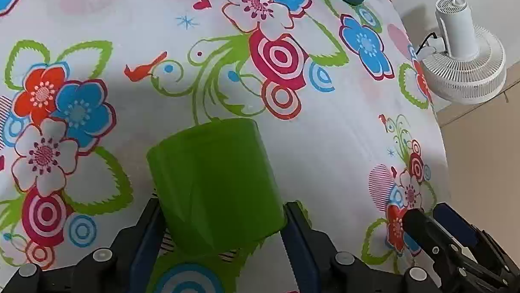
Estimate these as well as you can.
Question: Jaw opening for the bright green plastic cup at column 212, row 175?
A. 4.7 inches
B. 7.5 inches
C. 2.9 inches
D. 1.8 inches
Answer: D

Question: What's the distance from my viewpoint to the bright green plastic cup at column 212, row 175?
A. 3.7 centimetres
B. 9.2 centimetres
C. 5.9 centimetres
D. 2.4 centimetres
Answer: B

